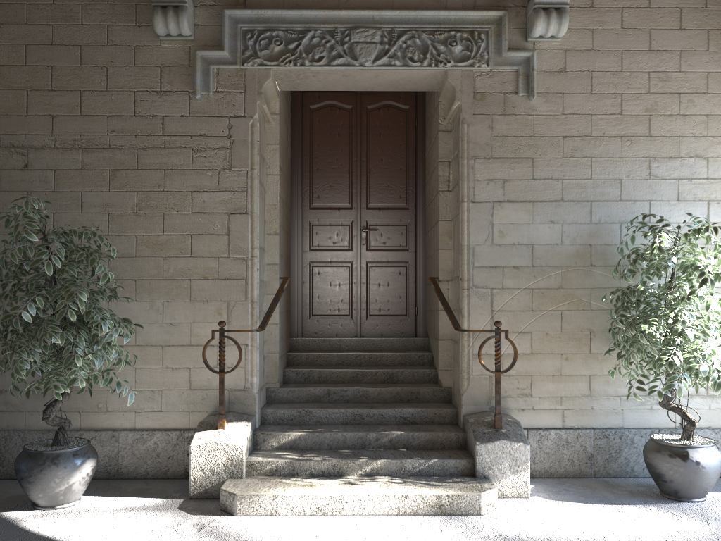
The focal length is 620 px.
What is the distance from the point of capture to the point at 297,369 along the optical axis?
449 cm

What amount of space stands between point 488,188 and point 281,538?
236cm

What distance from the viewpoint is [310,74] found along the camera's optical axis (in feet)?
13.0

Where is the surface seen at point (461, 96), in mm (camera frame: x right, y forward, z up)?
(630, 3887, 1267)

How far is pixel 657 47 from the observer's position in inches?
154

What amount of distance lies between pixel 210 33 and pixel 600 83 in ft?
8.04

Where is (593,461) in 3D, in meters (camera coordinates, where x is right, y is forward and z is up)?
(1.44, 3.86, -1.00)

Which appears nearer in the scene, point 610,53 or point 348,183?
point 610,53

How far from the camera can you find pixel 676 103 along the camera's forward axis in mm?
3899

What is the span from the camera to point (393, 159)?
5078 millimetres

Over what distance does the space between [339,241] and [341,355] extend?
95 cm

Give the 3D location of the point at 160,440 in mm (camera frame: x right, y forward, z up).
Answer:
(-1231, 3832, -866)

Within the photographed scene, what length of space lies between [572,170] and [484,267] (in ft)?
2.68

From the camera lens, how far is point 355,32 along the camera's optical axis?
385 centimetres

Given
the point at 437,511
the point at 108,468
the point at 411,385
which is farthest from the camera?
the point at 411,385

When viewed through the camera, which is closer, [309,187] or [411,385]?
[411,385]

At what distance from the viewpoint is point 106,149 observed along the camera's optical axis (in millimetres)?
3861

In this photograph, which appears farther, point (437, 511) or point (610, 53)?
point (610, 53)

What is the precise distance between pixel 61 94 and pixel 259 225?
1.45 m

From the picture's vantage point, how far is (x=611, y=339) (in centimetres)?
388

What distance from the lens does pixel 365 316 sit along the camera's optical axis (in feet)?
16.6

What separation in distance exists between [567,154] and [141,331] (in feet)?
9.41

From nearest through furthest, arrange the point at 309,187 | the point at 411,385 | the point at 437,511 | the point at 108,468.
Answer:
the point at 437,511, the point at 108,468, the point at 411,385, the point at 309,187
